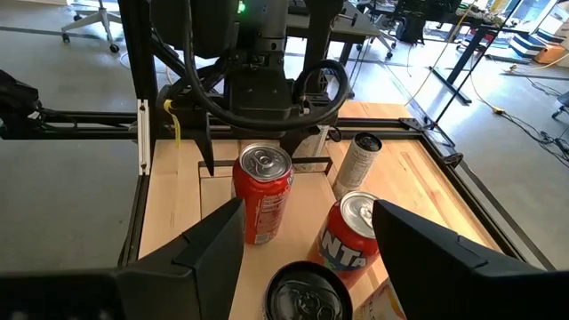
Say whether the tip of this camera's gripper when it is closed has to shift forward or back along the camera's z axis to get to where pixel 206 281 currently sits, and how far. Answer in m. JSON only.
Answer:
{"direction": "back", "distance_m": 0.045}

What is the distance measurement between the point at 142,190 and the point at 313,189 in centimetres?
34.0

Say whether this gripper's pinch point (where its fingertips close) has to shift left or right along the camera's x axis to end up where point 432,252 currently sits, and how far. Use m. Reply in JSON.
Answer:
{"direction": "right", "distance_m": 0.025}

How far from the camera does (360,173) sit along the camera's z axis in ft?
1.88

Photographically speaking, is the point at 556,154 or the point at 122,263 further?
the point at 556,154

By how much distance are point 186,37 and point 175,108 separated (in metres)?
0.09

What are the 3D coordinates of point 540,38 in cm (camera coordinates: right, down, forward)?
(399.9, -193.9, 456.3)

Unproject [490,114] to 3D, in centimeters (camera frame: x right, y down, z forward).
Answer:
(214.1, -48.9, 305.1)

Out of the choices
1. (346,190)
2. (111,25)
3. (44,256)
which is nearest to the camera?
(346,190)

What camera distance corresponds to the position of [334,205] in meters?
0.29

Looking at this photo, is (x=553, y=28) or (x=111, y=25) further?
(x=553, y=28)

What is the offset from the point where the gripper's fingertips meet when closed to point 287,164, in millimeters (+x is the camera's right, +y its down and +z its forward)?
(-13, -15, 168)

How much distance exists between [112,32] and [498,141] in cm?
370.5

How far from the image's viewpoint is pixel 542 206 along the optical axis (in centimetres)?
212.8

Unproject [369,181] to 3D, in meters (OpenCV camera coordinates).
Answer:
(0.193, 0.053, 0.699)

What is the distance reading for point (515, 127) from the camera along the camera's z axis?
2.93 meters

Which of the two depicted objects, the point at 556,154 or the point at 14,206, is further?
the point at 556,154

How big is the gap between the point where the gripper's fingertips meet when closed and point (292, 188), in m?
0.34

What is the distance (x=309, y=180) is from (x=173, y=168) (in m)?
0.31

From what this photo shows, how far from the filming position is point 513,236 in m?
1.85

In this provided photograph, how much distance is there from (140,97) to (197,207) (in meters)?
0.25

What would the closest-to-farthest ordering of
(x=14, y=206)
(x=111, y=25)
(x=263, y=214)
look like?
1. (x=263, y=214)
2. (x=14, y=206)
3. (x=111, y=25)

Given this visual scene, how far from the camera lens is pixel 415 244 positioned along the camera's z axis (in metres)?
0.08

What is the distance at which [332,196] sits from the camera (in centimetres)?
44.8

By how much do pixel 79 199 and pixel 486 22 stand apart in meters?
3.28

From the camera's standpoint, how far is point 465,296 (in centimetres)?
6.1

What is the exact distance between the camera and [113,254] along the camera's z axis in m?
1.29
